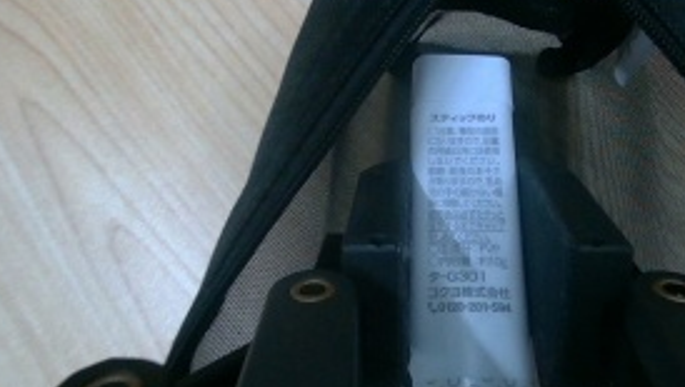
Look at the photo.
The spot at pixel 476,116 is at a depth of 10.5 centimeters.
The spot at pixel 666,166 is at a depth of 14.0 centimeters.
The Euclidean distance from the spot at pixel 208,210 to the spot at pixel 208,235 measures 0.7 centimeters.
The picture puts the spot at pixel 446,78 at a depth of 11.1 centimeters.
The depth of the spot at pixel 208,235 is 15.7 centimeters.
